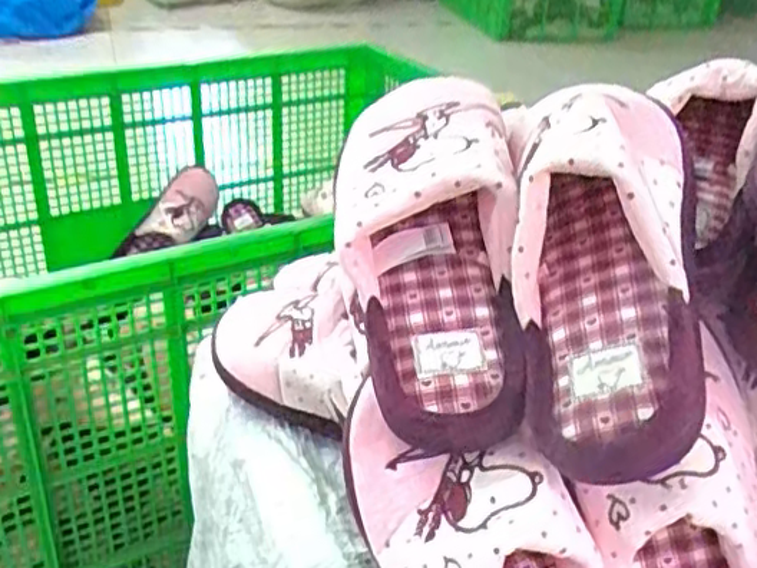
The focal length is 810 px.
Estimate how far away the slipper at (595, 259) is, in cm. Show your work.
Edges: (595, 83), (615, 484)
True size parallel to the image plane ≈ 19.3 cm
Size in pixels = sqrt((615 - 595)^2 + (484 - 83)^2) = 401 px
Depth = focal length * true size / size in pixels = 810 * 19.3 / 401 = 39.0 cm
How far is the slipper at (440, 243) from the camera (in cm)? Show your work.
Edges: (419, 79), (435, 454)
True size parallel to the image plane ≈ 19.6 cm
Size in pixels = sqrt((435 - 419)^2 + (454 - 79)^2) = 375 px
Depth = focal length * true size / size in pixels = 810 * 19.6 / 375 = 42.3 cm
